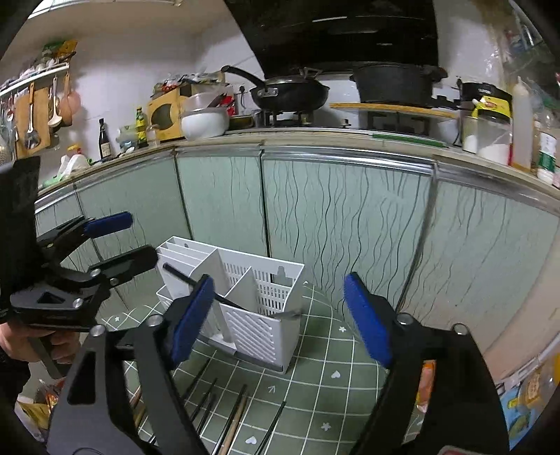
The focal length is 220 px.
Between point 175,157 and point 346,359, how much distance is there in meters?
0.90

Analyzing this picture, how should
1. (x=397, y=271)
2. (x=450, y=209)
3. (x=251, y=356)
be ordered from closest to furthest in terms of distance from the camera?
(x=251, y=356), (x=450, y=209), (x=397, y=271)

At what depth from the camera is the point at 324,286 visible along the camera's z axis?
25.22 inches

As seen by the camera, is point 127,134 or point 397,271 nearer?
point 397,271

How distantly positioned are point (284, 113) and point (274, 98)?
22.7cm

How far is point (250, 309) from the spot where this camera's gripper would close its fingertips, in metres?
0.22

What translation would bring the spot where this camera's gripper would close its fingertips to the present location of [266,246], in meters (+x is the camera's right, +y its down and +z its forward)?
(-0.037, 0.039, 0.578)

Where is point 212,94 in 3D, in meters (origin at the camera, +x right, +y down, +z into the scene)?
(-0.242, -0.481, 0.673)

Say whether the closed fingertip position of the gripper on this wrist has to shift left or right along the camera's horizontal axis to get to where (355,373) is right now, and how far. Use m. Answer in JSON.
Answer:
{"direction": "right", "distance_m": 0.128}

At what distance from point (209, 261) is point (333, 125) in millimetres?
929

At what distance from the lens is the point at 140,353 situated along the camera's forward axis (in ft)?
0.19

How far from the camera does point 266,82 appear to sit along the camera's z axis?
62.9 centimetres

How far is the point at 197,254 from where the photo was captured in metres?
0.31

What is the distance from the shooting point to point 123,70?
31.33 inches

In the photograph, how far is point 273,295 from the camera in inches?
12.39

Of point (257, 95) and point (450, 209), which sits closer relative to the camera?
point (450, 209)

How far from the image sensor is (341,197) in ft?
1.64

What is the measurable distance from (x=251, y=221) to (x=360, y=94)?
0.58 metres

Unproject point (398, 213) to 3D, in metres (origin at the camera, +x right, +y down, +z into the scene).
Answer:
(0.271, -0.023, 0.432)

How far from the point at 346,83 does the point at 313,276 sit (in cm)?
87.7

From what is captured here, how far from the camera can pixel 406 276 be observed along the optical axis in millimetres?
471

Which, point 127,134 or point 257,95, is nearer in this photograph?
point 257,95

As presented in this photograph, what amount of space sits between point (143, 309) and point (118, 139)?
41.84 inches

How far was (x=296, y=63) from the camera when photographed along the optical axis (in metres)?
0.85

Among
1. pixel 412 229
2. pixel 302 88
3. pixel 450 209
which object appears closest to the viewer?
pixel 450 209

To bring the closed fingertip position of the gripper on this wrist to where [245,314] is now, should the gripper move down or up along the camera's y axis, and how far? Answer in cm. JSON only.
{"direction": "down", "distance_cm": 6.9}

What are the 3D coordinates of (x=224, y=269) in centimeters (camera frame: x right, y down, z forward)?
(-8.5, 7.2, 33.1)
